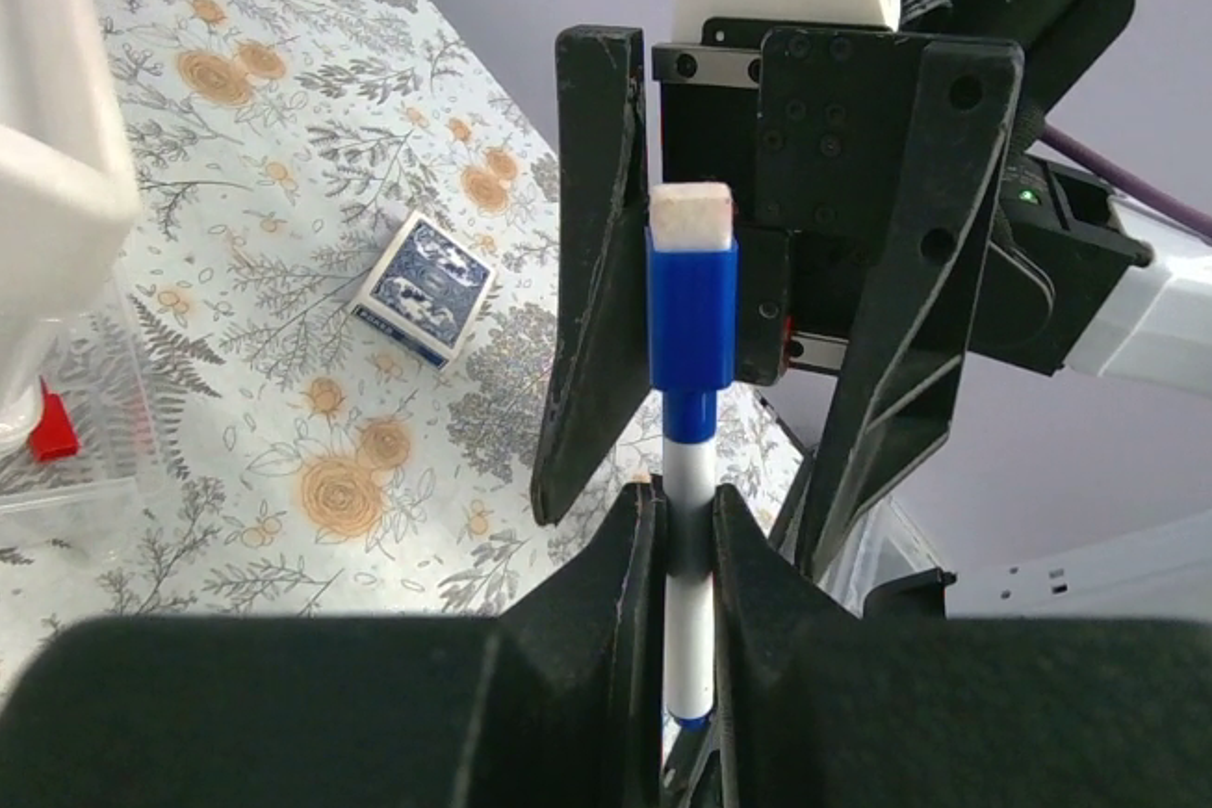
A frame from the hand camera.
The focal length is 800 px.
**Question:** what's the camera-frame offset from the blue patterned card box at (424, 294) to the marker at (691, 303) (left/right, up/down, forward/back)? [centimeters]
**Answer:** 16.2 cm to the right, then 4.5 cm down, then 35.8 cm back

**Question:** Does the blue patterned card box at (424, 294) have a width above 12 cm?
**Answer:** no

